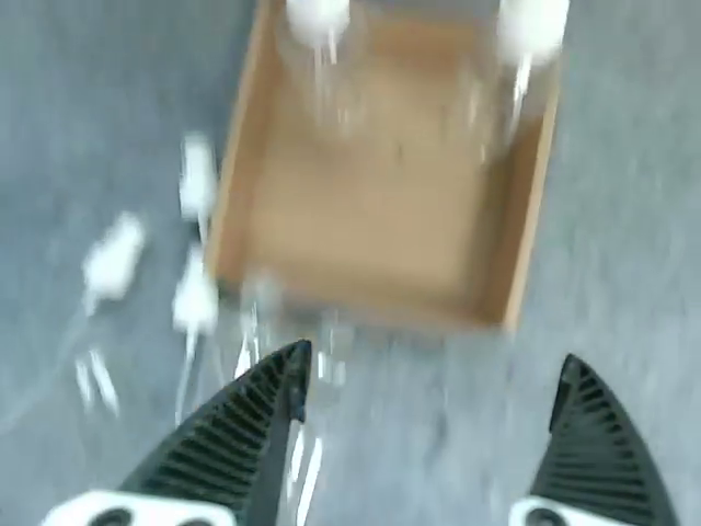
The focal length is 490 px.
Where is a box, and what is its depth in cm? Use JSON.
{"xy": [383, 227], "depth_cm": 27.3}
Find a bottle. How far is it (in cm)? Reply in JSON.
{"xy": [322, 38], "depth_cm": 19.3}
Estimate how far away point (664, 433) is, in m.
0.266
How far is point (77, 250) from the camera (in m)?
0.282
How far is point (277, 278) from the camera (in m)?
0.275
